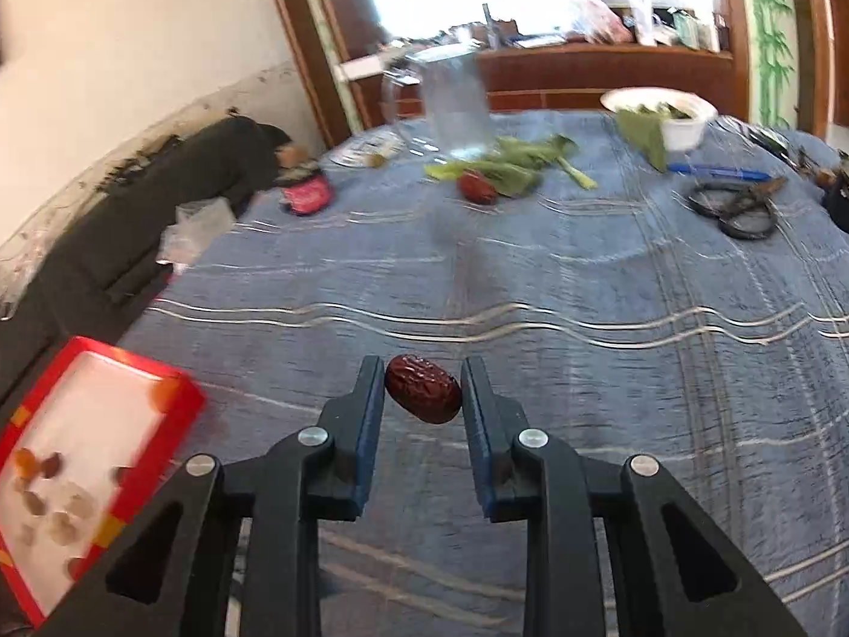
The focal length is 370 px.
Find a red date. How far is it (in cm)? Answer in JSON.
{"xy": [423, 389], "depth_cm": 11.3}
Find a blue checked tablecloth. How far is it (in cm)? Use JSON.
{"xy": [605, 299], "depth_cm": 22.1}
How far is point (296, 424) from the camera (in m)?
0.207
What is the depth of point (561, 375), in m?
0.176
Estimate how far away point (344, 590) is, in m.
0.121
